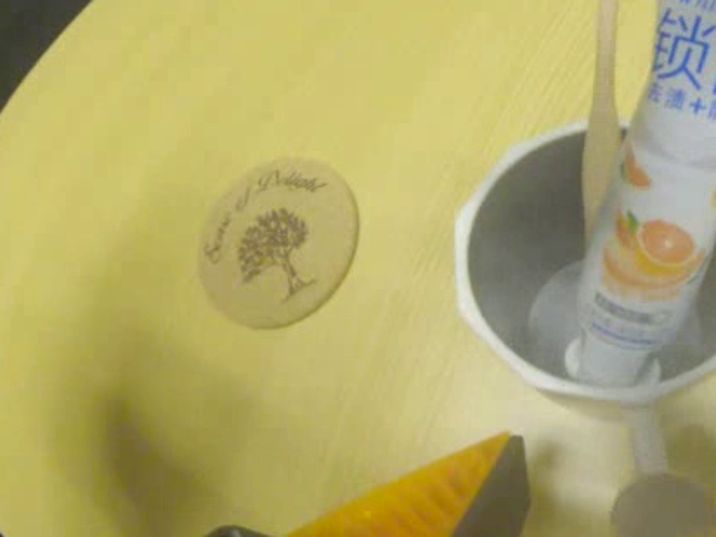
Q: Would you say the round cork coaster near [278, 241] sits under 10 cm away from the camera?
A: No
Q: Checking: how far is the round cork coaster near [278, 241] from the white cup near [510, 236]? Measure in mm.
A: 142 mm
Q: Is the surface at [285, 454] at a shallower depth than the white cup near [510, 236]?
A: No
